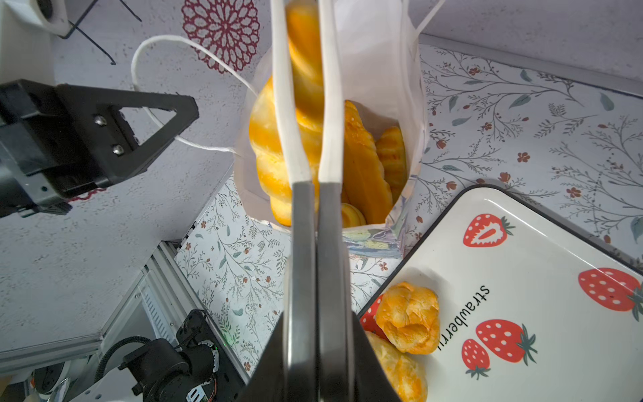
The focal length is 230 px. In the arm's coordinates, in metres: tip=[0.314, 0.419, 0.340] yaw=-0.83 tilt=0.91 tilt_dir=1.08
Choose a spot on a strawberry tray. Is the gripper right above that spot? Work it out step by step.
Strawberry tray: pixel (541, 302)
Spot straight below the gripper: (389, 298)
Error right in the image ≈ 0.188 m
Error up in the image ≈ -0.004 m
Image right, in the arm's axes = (cos(yaw), sin(yaw)) = (cos(-0.83), sin(-0.83)) = (0.675, -0.738)
Image up, in the arm's axes = (-sin(yaw), cos(yaw)) = (0.738, 0.675)
Move = error right * image right + error up * image up = 0.188 * (0.675, -0.738) + (-0.004) * (0.738, 0.675) = (0.124, -0.141) m
Goal = tip + move = (0.314, 0.419) + (0.124, -0.141) = (0.438, 0.278) m
Length of the move = sqrt(0.124^2 + (-0.141)^2) = 0.188 m
Lined up (within 0.02 m)? 0.188 >= 0.02, so no
